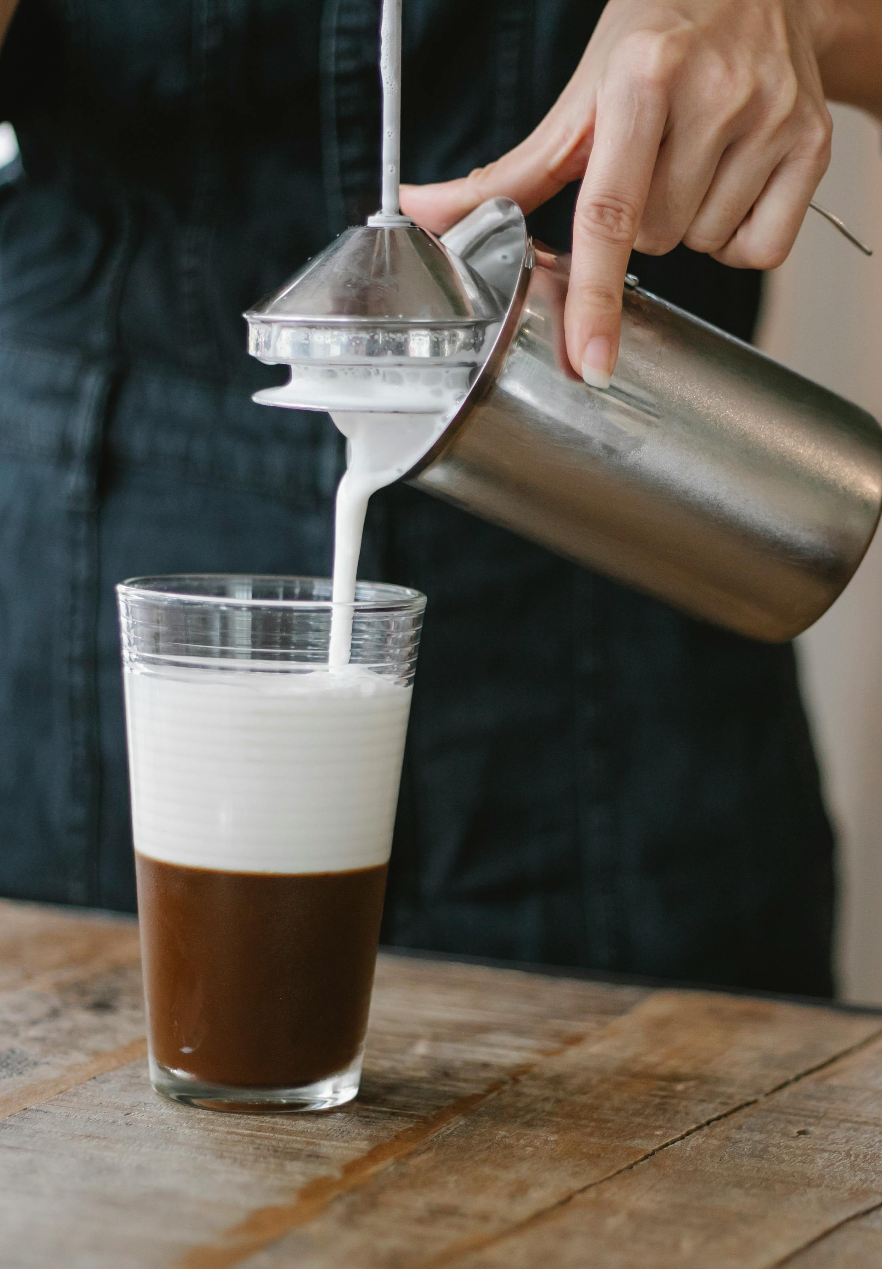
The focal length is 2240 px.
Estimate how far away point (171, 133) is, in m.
0.83
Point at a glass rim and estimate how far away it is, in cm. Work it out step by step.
Pixel: (362, 606)
Edges: (115, 585), (423, 600)
Span in the image = sqrt((423 - 115)**2 + (600 - 585)**2) = 308 px
True span ~ 8.5 cm
Depth = focal length * true span / span in the image = 2240 * 8.5 / 308 = 61.8 cm
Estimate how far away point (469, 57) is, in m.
0.81
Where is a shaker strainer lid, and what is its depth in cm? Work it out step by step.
Pixel: (377, 303)
Edges: (245, 316), (491, 288)
Span in the image = sqrt((491 - 245)**2 + (316 - 288)**2) = 248 px
True span ~ 6.7 cm
Depth = focal length * true span / span in the image = 2240 * 6.7 / 248 = 60.5 cm
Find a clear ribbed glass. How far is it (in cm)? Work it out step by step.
Pixel: (262, 828)
Edges: (254, 1109), (269, 580)
Span in the image = sqrt((269 - 254)**2 + (1109 - 580)**2) = 529 px
True span ~ 14.5 cm
Depth = focal length * true span / span in the image = 2240 * 14.5 / 529 = 61.4 cm
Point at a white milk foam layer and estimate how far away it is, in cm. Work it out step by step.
Pixel: (265, 768)
Edges: (131, 763), (400, 770)
Span in the image = sqrt((400 - 131)**2 + (770 - 763)**2) = 269 px
True span ~ 7.3 cm
Depth = focal length * true span / span in the image = 2240 * 7.3 / 269 = 60.8 cm
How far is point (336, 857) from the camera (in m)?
0.61
